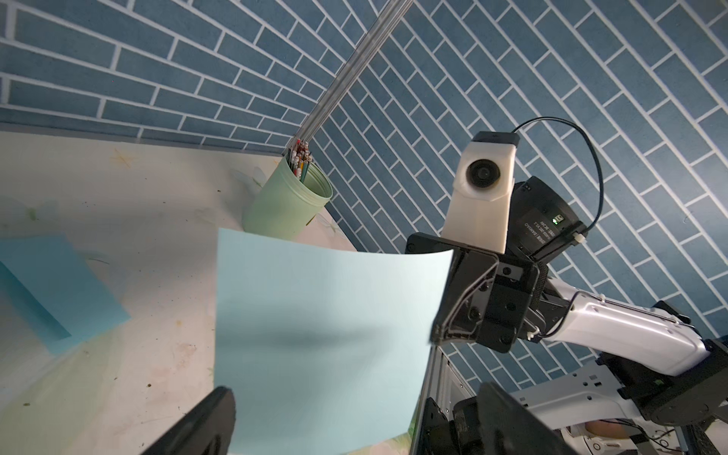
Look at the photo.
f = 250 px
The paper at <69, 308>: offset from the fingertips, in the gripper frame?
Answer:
Left: 29.5 centimeters, down: 8.5 centimeters, forward: 14.3 centimeters.
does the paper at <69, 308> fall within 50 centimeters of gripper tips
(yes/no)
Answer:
Yes.
